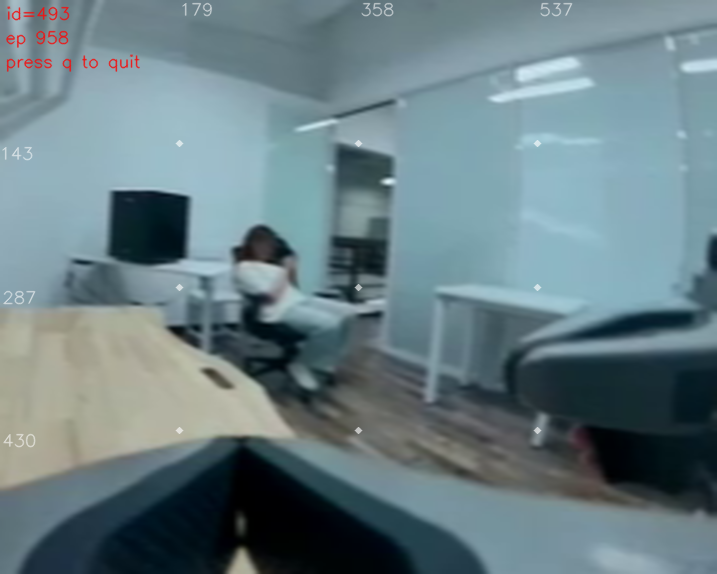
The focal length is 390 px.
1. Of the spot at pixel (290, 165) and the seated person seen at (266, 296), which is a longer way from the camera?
spot at pixel (290, 165)
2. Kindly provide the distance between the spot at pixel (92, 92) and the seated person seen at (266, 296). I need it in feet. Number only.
7.8
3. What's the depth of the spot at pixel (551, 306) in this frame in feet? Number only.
7.5
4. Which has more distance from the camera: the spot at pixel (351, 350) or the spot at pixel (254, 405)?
spot at pixel (351, 350)
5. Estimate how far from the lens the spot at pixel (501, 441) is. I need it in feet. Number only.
7.4
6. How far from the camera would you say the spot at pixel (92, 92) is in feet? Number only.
8.4
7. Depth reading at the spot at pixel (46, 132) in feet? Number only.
7.7
